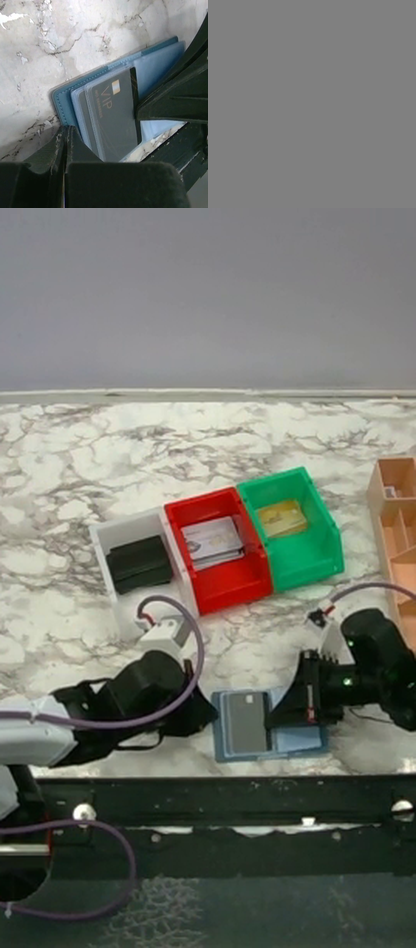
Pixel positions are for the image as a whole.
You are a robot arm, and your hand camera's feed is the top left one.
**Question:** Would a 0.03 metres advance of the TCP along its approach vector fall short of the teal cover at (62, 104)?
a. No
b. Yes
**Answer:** a

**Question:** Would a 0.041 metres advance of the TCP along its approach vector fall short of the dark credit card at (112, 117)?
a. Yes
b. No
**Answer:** b

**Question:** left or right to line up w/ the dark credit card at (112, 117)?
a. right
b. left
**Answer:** a

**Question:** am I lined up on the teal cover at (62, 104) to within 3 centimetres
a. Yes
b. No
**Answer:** a

